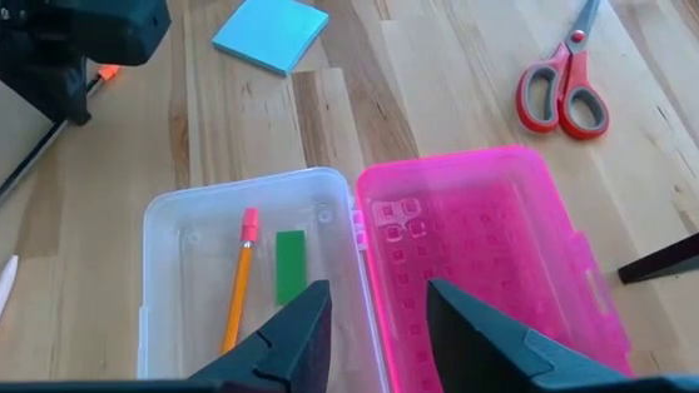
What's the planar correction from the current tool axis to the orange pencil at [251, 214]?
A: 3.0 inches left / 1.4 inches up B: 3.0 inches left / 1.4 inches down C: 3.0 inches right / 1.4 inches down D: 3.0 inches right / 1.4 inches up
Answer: B
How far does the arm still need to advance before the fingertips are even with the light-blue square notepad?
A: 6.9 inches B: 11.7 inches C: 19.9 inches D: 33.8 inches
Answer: B
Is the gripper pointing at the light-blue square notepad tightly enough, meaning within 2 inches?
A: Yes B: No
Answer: B
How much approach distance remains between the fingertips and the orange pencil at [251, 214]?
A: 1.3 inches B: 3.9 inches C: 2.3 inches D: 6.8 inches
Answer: D
